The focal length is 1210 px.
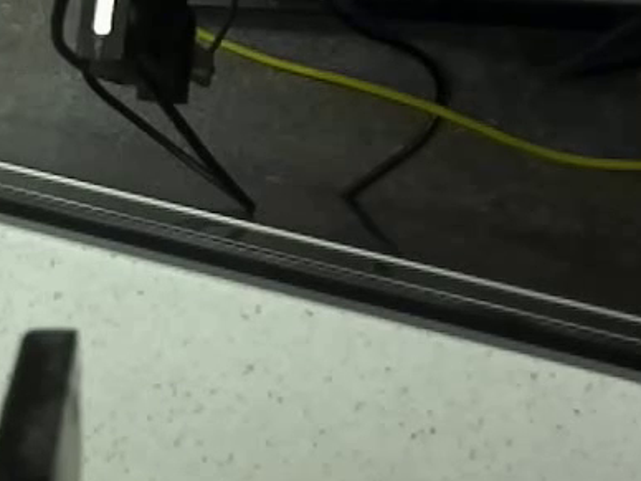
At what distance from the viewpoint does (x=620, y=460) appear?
0.38 meters

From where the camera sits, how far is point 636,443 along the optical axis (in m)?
0.38

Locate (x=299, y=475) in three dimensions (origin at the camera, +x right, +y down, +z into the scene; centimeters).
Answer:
(-0.7, 7.5, 38.9)

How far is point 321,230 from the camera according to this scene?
1.38 meters

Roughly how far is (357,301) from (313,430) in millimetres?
43

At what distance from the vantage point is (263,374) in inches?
15.34

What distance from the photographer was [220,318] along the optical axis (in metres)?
0.39

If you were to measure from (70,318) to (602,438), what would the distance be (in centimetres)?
17.1

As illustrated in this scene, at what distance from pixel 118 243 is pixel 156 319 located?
0.098 ft

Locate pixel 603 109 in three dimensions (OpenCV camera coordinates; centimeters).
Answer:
(29.6, -13.9, 133.3)

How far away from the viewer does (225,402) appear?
391mm

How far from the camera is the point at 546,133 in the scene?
1340 millimetres

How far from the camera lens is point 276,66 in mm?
1367

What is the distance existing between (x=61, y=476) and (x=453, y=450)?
0.27 m

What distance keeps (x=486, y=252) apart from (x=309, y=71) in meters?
0.28

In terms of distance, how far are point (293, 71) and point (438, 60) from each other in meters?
0.16

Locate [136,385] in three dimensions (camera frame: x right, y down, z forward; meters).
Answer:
(-0.060, 0.048, 0.393)

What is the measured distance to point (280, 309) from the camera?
0.39 meters
